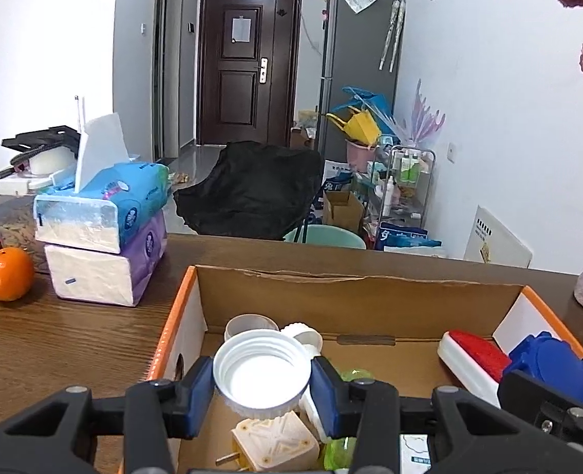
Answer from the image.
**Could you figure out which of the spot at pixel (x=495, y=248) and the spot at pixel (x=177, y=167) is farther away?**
The spot at pixel (x=177, y=167).

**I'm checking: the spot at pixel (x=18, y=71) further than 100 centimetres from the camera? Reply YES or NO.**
YES.

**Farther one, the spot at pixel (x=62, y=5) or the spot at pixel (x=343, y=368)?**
The spot at pixel (x=62, y=5).

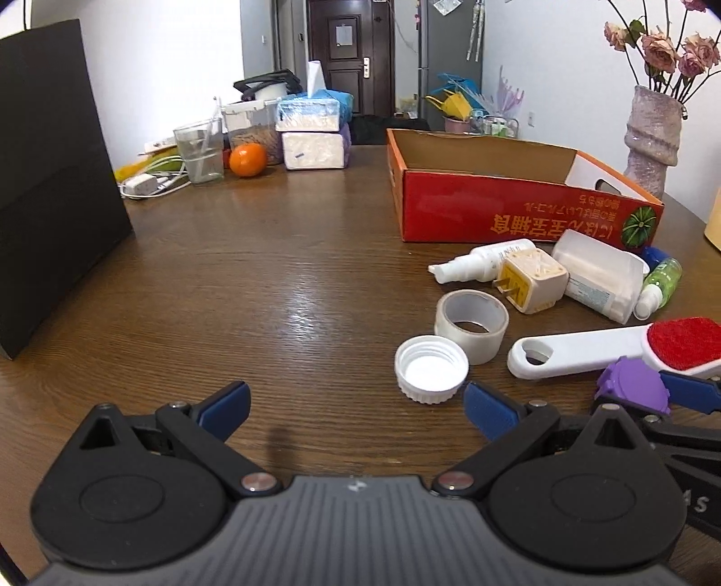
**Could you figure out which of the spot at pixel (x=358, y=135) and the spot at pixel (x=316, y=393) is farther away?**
The spot at pixel (x=358, y=135).

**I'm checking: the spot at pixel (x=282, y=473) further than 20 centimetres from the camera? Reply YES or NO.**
NO.

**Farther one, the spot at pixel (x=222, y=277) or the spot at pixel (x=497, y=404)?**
The spot at pixel (x=222, y=277).

